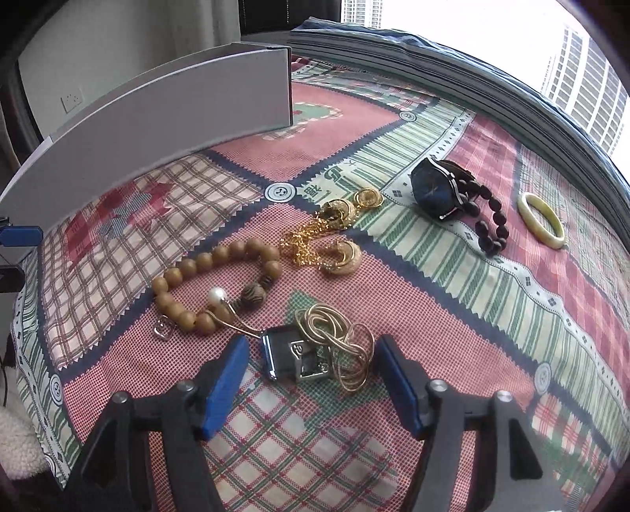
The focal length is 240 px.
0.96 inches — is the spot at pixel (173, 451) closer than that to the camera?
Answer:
nope
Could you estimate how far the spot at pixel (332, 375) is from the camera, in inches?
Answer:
Roughly 4 inches.
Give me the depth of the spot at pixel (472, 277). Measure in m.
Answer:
About 0.14 metres from the camera.
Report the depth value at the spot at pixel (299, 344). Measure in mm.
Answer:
Roughly 115 millimetres from the viewpoint.
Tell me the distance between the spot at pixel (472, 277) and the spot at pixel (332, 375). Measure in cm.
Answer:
11 centimetres or so.
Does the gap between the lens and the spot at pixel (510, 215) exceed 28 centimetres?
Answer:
nope
